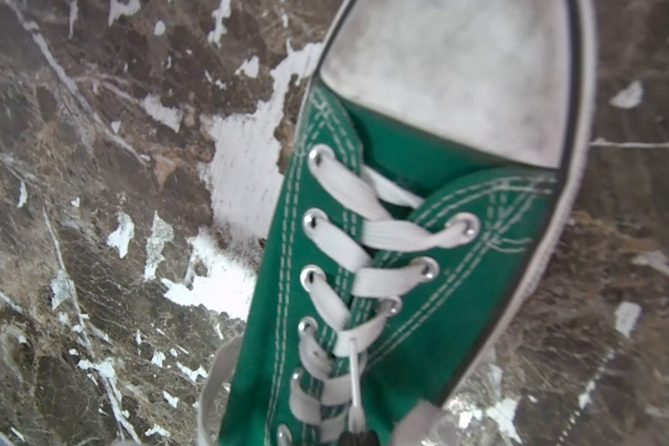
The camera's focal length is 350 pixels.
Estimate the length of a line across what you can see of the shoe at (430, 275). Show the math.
Physical size ≈ 8.3 cm
Edge pixels: (274, 214), (517, 309)
Size in pixels = √((517 − 274)² + (309 − 214)²) = 261 px
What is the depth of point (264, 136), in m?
0.15
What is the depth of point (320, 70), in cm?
10.4
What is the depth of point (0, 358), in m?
0.25
